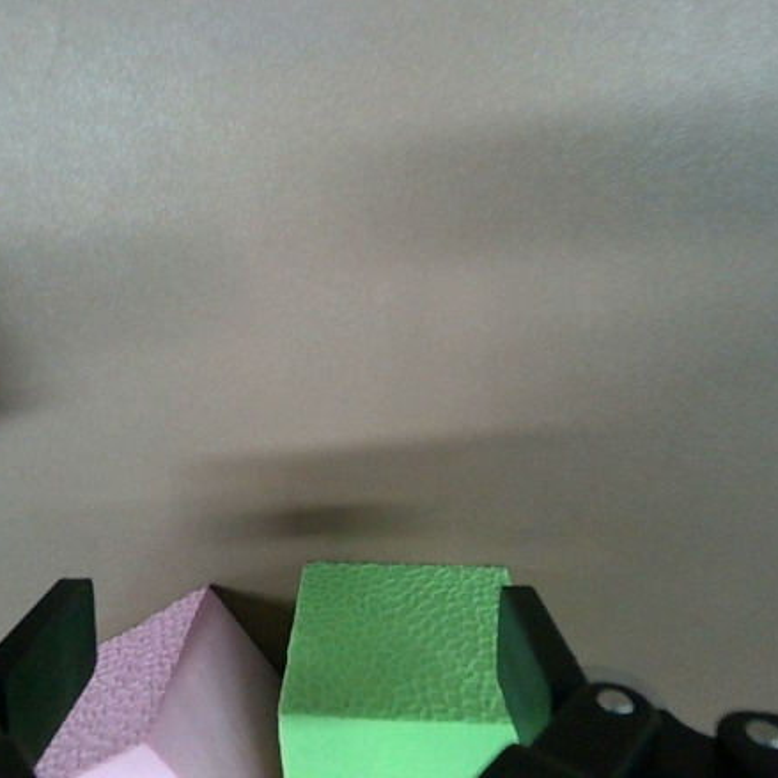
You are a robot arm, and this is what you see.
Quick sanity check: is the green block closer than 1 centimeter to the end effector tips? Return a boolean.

false

